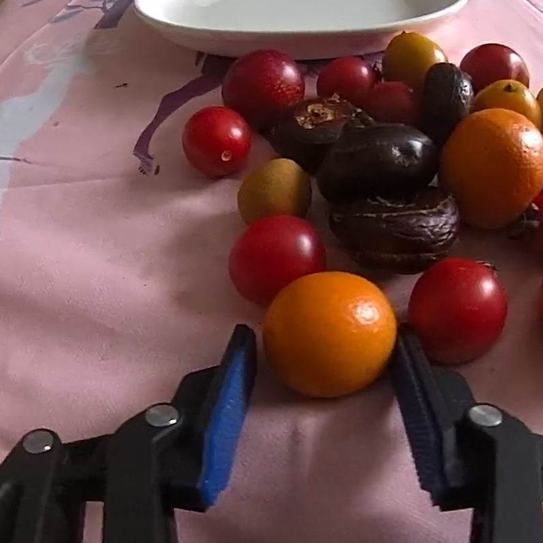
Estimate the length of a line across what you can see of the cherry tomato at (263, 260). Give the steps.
Real size: about 3.1 cm
Edge pixels: (231, 281), (314, 230)
Size in pixels = sqrt((314 - 231)^2 + (281 - 230)^2) = 97 px
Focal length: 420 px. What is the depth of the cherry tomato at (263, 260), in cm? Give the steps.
Distance from the camera = focal length * real size / size in pixels = 420 * 3.1 / 97 = 13.4 cm
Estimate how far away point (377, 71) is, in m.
0.21
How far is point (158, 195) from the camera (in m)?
0.17
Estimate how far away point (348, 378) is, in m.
0.10
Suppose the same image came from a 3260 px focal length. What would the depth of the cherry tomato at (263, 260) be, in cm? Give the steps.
Distance from the camera = focal length * real size / size in pixels = 3260 * 3.1 / 97 = 104.2 cm
